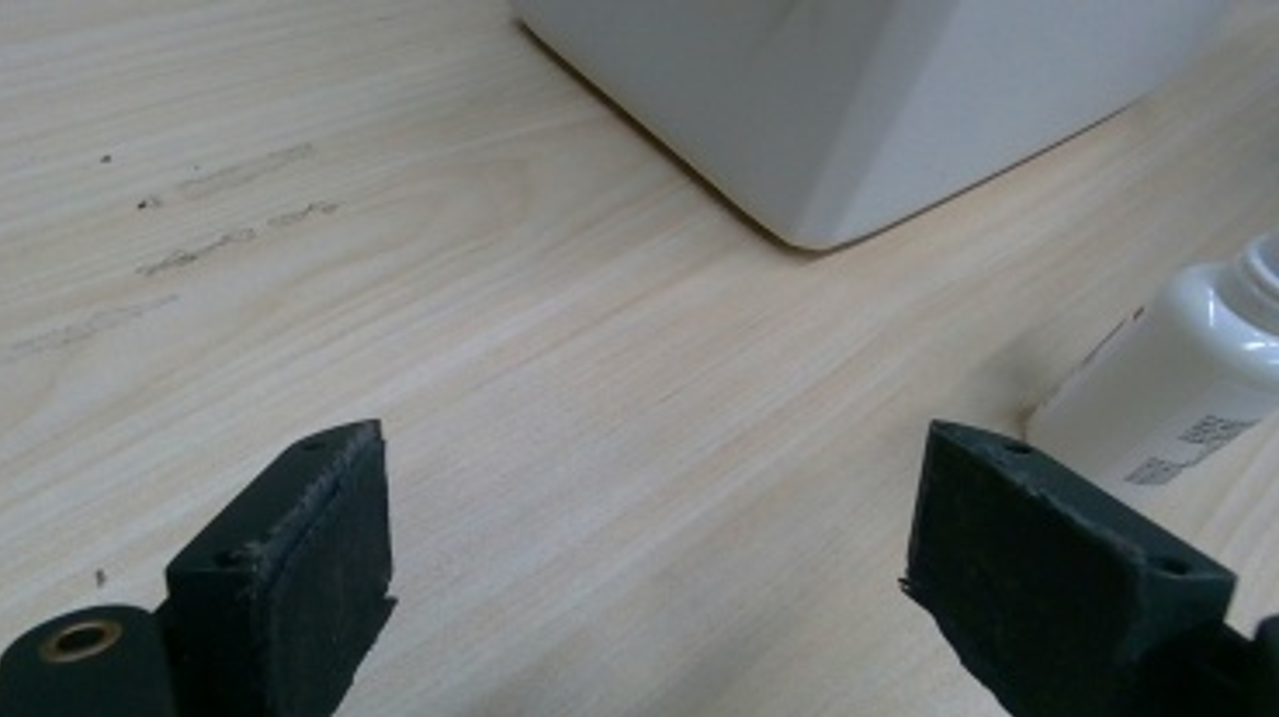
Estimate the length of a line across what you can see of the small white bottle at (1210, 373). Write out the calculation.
True span ≈ 2.9 cm
Opposite edges: (1159, 300), (1246, 425)
Span in the image = sqrt((1246 - 1159)^2 + (425 - 300)^2) = 152 px
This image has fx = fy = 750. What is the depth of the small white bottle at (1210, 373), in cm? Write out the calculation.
Depth = focal length * true span / span in the image = 750 * 2.9 / 152 = 14.3 cm
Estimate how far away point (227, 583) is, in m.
0.062
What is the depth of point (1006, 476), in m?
0.081
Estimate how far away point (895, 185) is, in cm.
19.4
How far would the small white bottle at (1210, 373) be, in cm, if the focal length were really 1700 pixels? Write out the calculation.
Depth = focal length * true span / span in the image = 1700 * 2.9 / 152 = 32.4 cm
